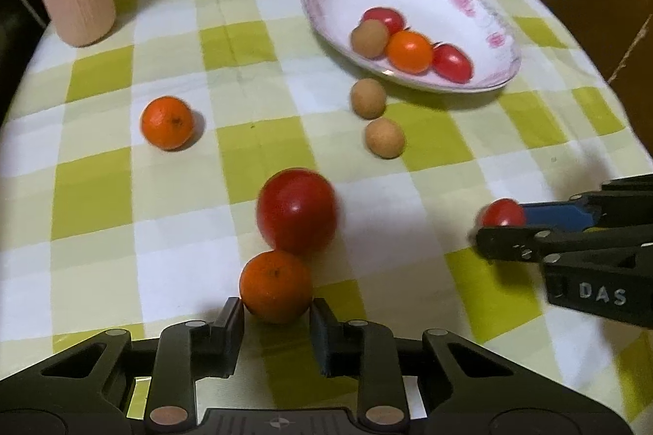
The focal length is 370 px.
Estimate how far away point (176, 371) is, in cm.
7.8
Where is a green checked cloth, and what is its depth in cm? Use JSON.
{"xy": [96, 229], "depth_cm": 19.2}
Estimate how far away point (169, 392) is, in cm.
6.9
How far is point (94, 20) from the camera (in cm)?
24.5
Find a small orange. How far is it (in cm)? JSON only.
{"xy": [166, 120], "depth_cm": 19.5}
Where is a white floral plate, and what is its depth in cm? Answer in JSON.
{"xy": [436, 7], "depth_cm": 27.8}
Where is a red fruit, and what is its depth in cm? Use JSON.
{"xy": [297, 204], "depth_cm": 15.7}
